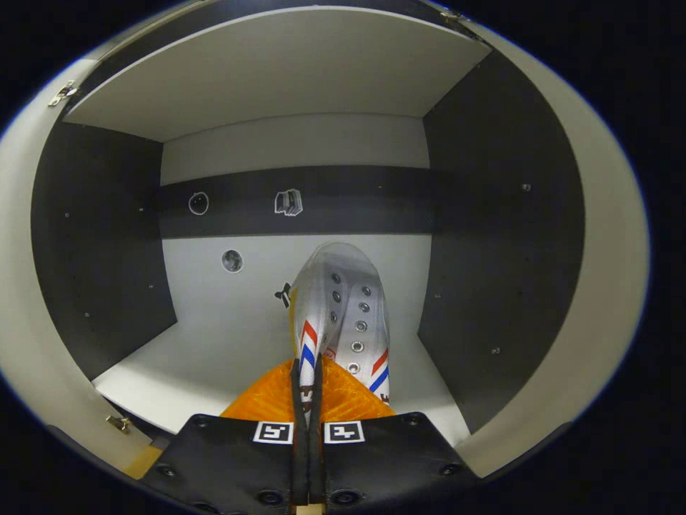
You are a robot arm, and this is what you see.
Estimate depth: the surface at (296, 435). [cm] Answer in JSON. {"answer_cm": 5.9}
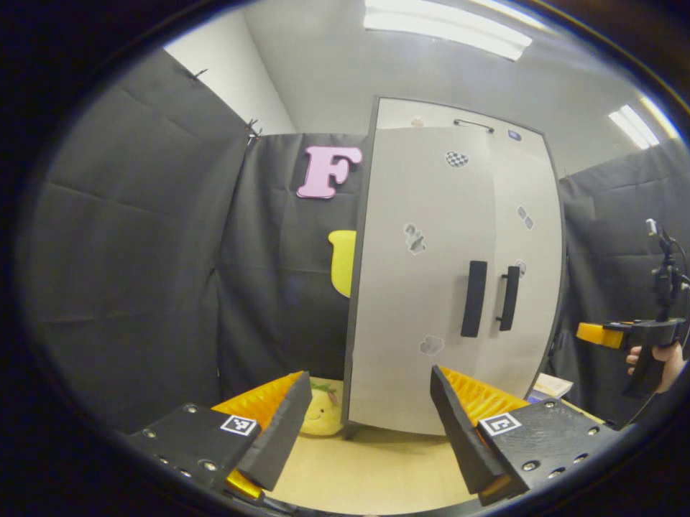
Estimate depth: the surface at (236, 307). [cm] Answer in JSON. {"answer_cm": 103.6}
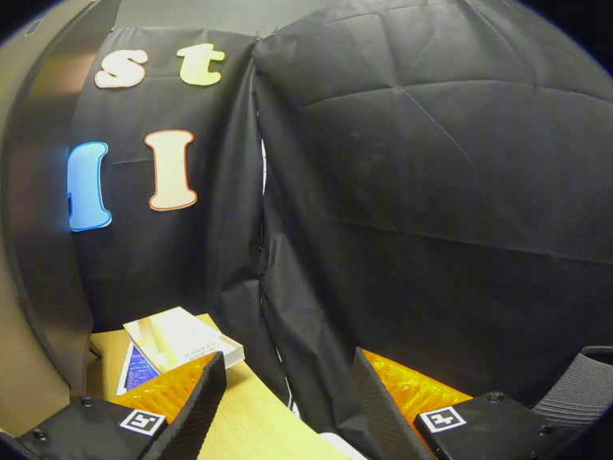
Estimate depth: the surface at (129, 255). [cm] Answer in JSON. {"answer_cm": 65.6}
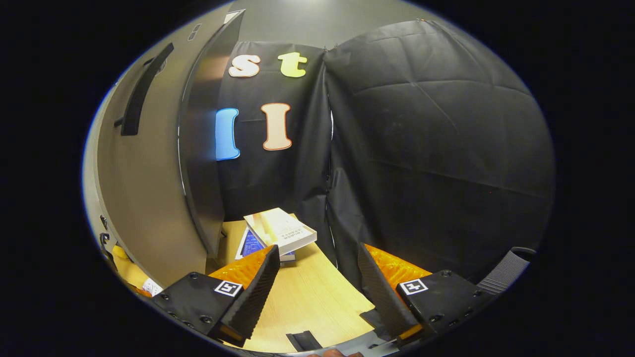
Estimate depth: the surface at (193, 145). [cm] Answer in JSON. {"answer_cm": 27.8}
